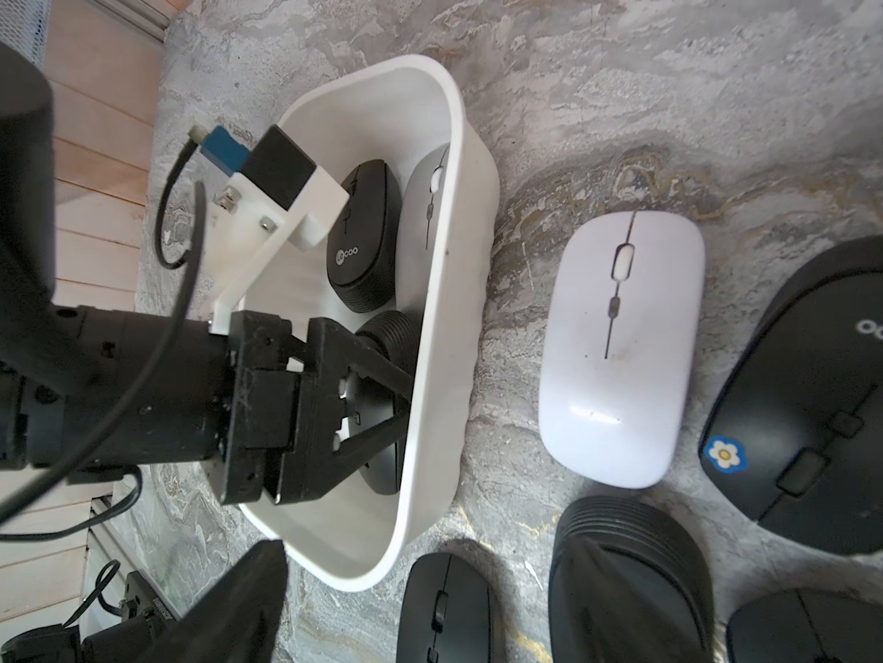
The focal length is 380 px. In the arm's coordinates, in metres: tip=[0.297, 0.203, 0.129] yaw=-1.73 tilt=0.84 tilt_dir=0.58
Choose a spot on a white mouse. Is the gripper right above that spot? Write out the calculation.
White mouse: pixel (620, 345)
Where the gripper would land: (574, 476)
Offset right in the picture ~ 0.028 m
Offset up in the picture ~ 0.056 m
Picture right, in the arm's axes = (cos(yaw), sin(yaw)) = (cos(-1.73), sin(-1.73)) = (-0.159, -0.987)
Picture up, in the arm's axes = (-sin(yaw), cos(yaw)) = (0.987, -0.159)
Move = offset right * picture right + offset up * picture up = 0.028 * (-0.159, -0.987) + 0.056 * (0.987, -0.159) = (0.051, -0.037) m
New position = tip + move = (0.297, 0.203) + (0.051, -0.037) = (0.348, 0.166) m
Distance to move = sqrt(0.051**2 + (-0.037)**2) = 0.063 m
Lined up (within 0.02 m)? 0.063 >= 0.02, so no
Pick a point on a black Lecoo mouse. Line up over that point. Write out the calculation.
Black Lecoo mouse: pixel (365, 239)
Where the gripper would land: (574, 476)
Offset right in the picture ~ -0.112 m
Offset up in the picture ~ 0.127 m
Picture right, in the arm's axes = (cos(yaw), sin(yaw)) = (cos(-1.73), sin(-1.73)) = (-0.159, -0.987)
Picture up, in the arm's axes = (-sin(yaw), cos(yaw)) = (0.987, -0.159)
Move = offset right * picture right + offset up * picture up = -0.112 * (-0.159, -0.987) + 0.127 * (0.987, -0.159) = (0.143, 0.090) m
New position = tip + move = (0.297, 0.203) + (0.143, 0.090) = (0.440, 0.293) m
Distance to move = sqrt(0.143**2 + 0.090**2) = 0.169 m
Lined up before moving (within 0.02 m)? 0.169 >= 0.02, so no
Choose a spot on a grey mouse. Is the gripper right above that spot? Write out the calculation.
Grey mouse: pixel (424, 215)
Where the gripper would land: (574, 476)
Offset right in the picture ~ -0.069 m
Offset up in the picture ~ 0.132 m
Picture right, in the arm's axes = (cos(yaw), sin(yaw)) = (cos(-1.73), sin(-1.73)) = (-0.159, -0.987)
Picture up, in the arm's axes = (-sin(yaw), cos(yaw)) = (0.987, -0.159)
Move = offset right * picture right + offset up * picture up = -0.069 * (-0.159, -0.987) + 0.132 * (0.987, -0.159) = (0.141, 0.047) m
New position = tip + move = (0.297, 0.203) + (0.141, 0.047) = (0.438, 0.250) m
Distance to move = sqrt(0.141**2 + 0.047**2) = 0.149 m
Lined up (within 0.02 m)? 0.149 >= 0.02, so no
